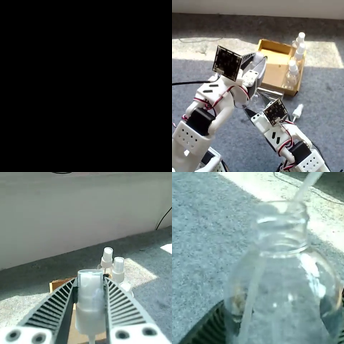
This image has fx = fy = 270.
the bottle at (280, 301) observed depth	11 centimeters
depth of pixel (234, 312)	11 centimeters
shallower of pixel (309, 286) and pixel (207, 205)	Pixel (309, 286)
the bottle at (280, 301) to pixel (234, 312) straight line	2 centimeters
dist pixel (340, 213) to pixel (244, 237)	15 centimeters
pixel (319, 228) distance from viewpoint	35 centimeters
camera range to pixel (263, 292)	11 centimeters
